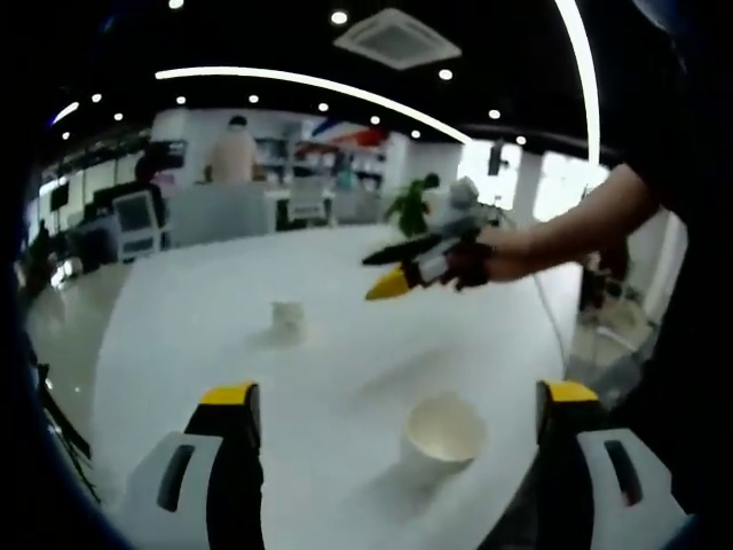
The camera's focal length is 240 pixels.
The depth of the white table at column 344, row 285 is 648 millimetres.
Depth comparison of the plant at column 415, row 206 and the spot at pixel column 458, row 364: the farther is the plant at column 415, row 206.
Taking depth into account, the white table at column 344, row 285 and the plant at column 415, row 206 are 367 millimetres apart.
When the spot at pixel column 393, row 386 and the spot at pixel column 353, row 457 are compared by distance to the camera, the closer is the spot at pixel column 353, row 457.
